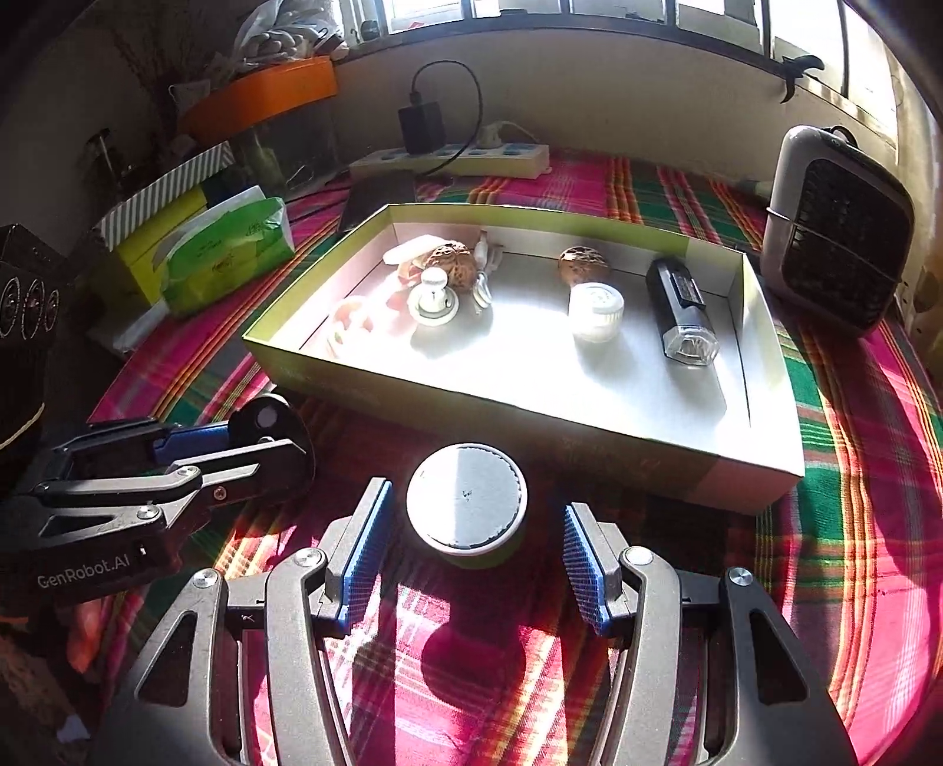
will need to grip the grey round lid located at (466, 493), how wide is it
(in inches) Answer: 1.3 inches.
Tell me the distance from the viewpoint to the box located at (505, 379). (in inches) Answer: 6.5 inches.
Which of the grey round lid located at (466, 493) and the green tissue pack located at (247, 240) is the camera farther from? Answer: The green tissue pack.
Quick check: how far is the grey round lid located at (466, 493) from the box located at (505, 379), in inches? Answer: 3.0 inches.
